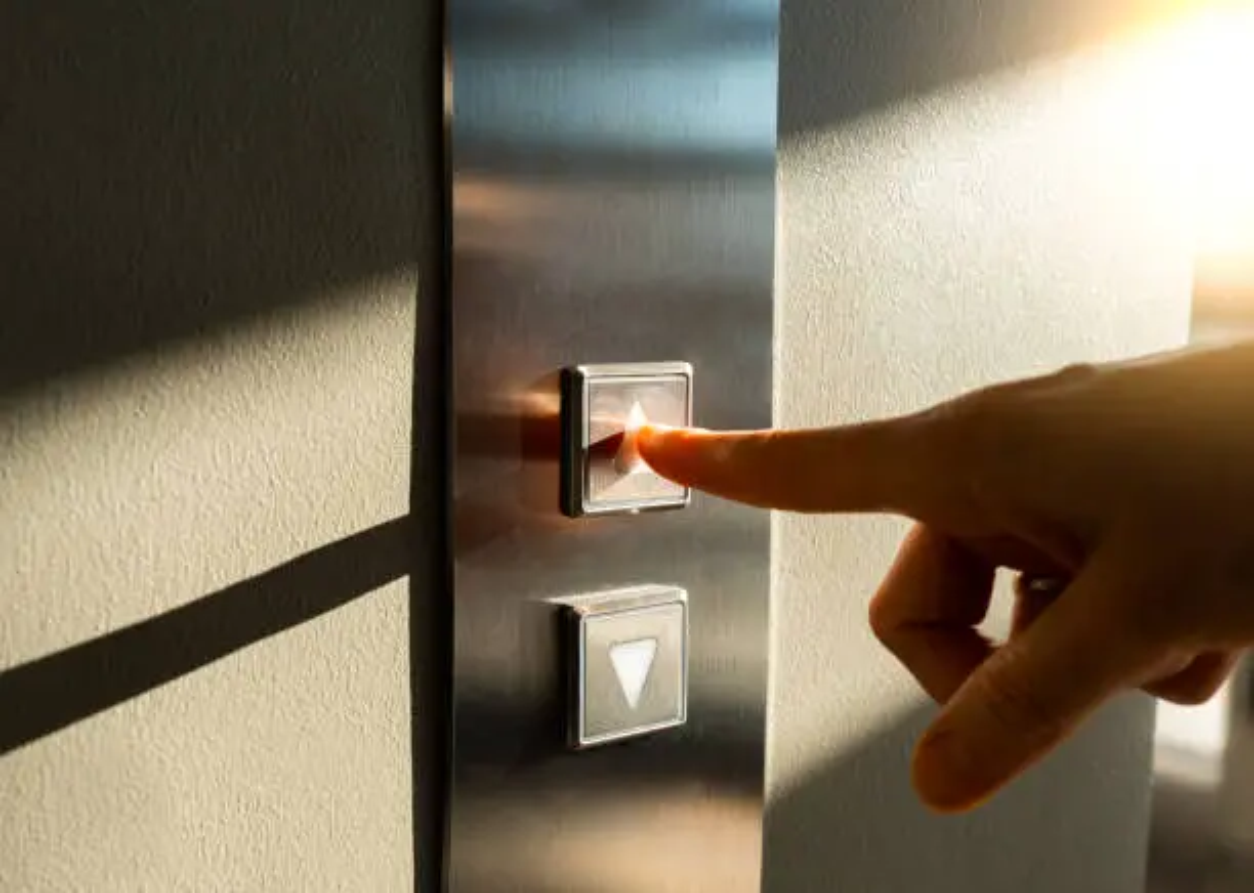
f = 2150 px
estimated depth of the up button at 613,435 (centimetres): 53
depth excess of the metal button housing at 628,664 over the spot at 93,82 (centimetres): 7
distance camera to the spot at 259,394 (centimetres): 49
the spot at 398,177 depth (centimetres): 50
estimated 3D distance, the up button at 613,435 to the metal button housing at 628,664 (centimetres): 6
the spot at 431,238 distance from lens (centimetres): 51
